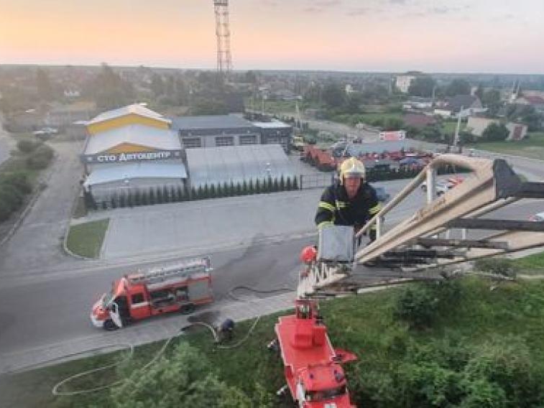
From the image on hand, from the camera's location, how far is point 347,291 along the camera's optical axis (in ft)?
32.7

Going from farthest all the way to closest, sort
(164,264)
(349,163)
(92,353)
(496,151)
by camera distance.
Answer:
(496,151) > (164,264) > (92,353) > (349,163)

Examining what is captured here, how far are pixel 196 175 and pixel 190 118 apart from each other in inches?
940

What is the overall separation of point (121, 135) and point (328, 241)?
37.3 metres

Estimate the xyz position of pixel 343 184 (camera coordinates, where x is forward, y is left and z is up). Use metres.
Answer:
(8.46, -1.64, 0.45)

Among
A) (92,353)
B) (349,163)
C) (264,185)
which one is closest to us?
(349,163)

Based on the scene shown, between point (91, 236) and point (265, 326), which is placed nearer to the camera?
point (265, 326)

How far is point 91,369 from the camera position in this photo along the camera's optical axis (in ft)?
47.7

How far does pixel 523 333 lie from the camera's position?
14.4 meters

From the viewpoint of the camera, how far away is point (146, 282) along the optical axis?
16.8 meters

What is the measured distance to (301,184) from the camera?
35136 millimetres

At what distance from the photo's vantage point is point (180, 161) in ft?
120

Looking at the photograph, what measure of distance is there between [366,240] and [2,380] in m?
13.7

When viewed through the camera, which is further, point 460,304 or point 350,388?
point 460,304

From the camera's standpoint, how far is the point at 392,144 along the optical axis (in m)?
43.2

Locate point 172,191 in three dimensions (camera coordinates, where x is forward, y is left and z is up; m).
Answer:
(32.25, 8.15, 1.05)

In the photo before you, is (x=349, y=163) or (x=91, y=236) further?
(x=91, y=236)

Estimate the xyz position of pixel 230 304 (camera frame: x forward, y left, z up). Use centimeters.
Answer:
(1817, 191, -475)

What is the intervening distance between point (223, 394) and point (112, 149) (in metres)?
29.9

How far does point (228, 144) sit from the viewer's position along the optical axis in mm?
47934

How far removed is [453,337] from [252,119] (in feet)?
198

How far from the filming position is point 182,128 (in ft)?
154

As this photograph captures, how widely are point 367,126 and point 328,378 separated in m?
66.3
